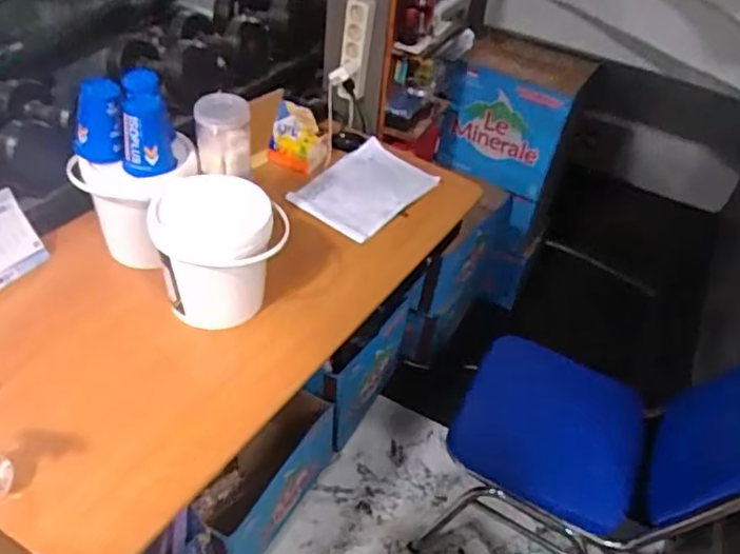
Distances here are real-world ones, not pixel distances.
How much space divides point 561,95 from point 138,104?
1347 millimetres

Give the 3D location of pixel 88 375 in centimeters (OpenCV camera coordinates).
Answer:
(-47.3, 16.5, 102.6)

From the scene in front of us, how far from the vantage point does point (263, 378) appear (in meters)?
1.058

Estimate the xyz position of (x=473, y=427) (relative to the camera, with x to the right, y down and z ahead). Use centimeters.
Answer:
(29.6, 42.9, 174.6)

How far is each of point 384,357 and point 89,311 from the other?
998 millimetres

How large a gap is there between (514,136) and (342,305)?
1124mm

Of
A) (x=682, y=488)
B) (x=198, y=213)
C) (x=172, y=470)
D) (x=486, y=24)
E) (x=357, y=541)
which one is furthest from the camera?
(x=486, y=24)

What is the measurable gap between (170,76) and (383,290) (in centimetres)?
84.2

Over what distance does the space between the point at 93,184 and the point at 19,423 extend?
1.429 ft

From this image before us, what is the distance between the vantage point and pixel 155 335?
43.81 inches

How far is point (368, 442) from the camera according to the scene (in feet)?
6.605

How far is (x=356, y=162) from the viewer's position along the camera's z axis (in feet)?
5.282

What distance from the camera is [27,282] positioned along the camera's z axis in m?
1.197

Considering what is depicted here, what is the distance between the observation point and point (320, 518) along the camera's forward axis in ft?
5.841

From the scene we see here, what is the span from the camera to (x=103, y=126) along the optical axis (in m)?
1.078

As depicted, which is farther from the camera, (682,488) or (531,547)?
(531,547)

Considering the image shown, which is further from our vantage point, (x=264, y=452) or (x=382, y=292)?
(x=264, y=452)

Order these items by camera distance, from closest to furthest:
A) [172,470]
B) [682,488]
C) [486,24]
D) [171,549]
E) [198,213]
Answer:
[172,470] < [198,213] < [171,549] < [682,488] < [486,24]

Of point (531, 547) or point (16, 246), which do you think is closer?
point (16, 246)

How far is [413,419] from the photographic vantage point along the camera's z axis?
2.077m

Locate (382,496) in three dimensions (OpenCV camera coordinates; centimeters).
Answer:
(3.6, 66.1, 183.9)

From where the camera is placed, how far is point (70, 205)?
1283 millimetres

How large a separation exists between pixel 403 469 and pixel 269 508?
0.529 metres
